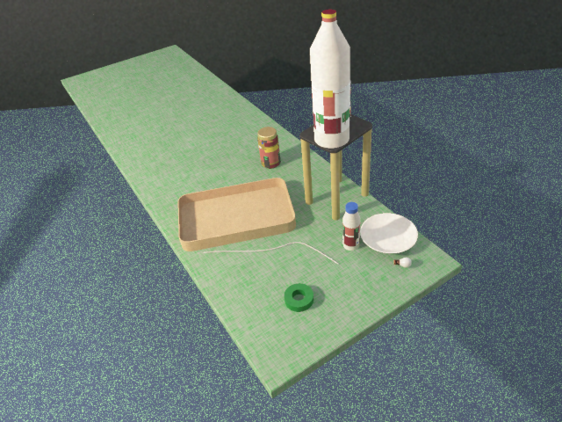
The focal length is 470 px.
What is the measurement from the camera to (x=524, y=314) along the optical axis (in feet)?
6.064

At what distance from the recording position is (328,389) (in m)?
1.698

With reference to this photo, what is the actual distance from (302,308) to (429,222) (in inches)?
54.69

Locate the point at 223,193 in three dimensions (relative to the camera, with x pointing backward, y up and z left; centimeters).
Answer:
(-140.6, 5.1, 17.2)

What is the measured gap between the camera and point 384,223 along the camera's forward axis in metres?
1.257

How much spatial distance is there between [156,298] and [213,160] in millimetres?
830

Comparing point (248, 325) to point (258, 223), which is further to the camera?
point (258, 223)

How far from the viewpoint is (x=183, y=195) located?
4.531ft

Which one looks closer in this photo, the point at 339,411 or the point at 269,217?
the point at 269,217

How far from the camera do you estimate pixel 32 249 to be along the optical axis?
2397 mm

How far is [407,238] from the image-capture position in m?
1.208

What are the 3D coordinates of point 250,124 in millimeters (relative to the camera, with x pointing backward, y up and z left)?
(-1708, 315, 110)

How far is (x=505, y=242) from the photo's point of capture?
2.137 m

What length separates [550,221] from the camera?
2.204 meters

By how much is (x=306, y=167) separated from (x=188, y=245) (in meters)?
0.376

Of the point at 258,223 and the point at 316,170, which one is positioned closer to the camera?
the point at 258,223

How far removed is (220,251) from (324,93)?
0.490m
